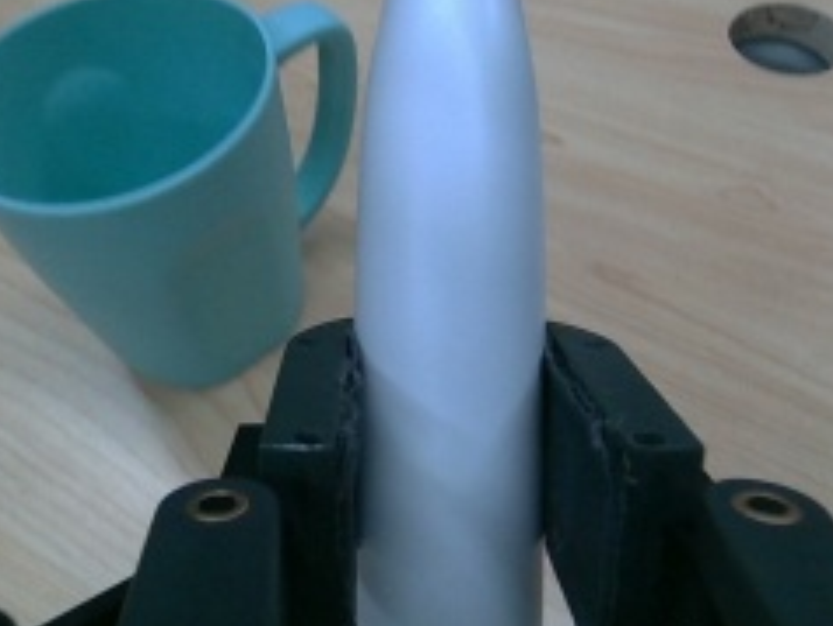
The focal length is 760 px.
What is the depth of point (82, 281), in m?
0.202
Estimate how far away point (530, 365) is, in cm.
9.5
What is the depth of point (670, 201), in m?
0.287
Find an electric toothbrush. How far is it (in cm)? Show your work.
Location: (446, 306)
Opposite edges: (358, 335), (543, 336)
Size in pixels = √((543 − 358)² + (336 − 335)²) = 185 px
True size ≈ 2.3 cm
Depth = focal length × true size ÷ size in pixels = 760 × 2.3 ÷ 185 = 9.4 cm
